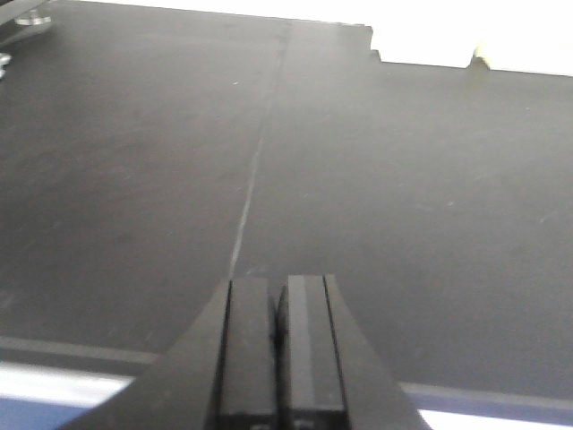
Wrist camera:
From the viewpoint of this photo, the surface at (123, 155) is 42 centimeters away.
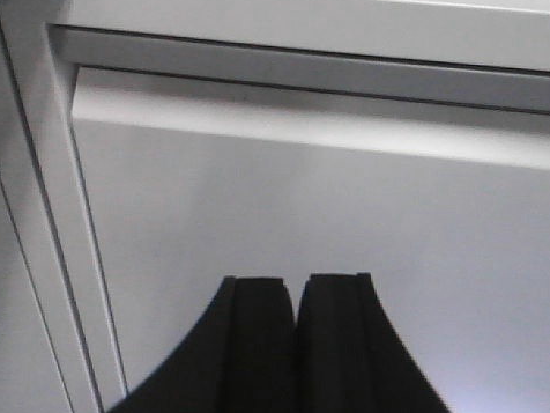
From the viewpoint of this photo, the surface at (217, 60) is 24 centimeters away.
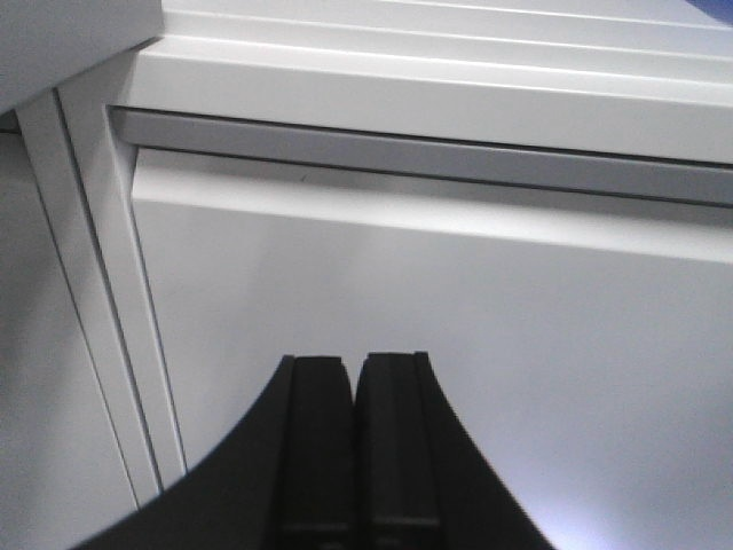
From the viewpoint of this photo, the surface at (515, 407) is 33 centimeters away.
